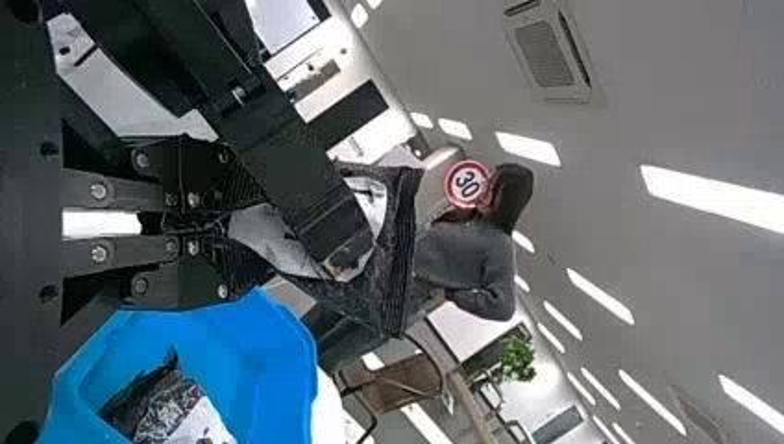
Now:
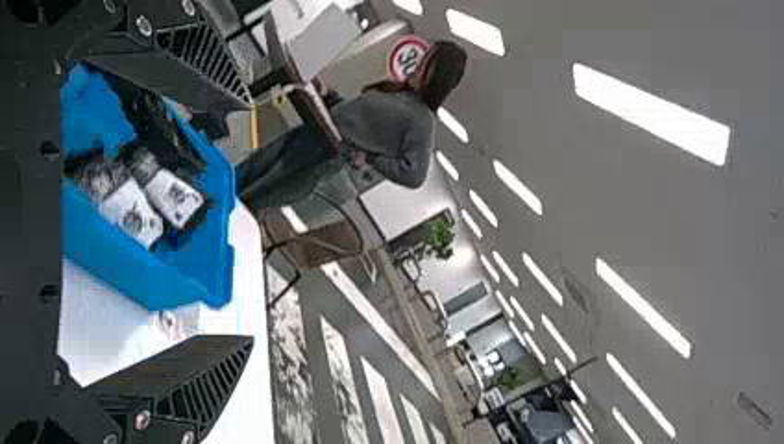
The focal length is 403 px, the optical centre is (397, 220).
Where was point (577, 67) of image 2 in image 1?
[645, 168]
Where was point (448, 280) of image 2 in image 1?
[534, 405]
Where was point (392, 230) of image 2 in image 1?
[465, 350]
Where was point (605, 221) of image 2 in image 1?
[718, 329]
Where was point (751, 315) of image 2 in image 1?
out of view
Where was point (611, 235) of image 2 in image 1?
[731, 346]
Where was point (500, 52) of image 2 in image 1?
[556, 163]
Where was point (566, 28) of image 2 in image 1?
[624, 133]
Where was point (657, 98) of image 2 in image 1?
[751, 190]
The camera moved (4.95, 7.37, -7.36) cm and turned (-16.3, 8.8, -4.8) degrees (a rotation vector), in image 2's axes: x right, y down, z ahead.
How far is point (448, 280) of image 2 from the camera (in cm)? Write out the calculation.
In image 1: (534, 405)
Lens distortion: small
Without the rotation = (534, 405) rotated by (16.3, -8.8, 4.8) degrees = (450, 282)
Parallax in x = 450 - 448 = 2 px, too small to triangulate
Estimated depth ~ 797.7 cm
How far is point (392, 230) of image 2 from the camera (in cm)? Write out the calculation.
In image 1: (465, 350)
Lens distortion: small
Without the rotation = (465, 350) rotated by (16.3, -8.8, 4.8) degrees = (395, 233)
Parallax in x = 395 - 392 = 3 px, too small to triangulate
Estimated depth ~ 783.7 cm
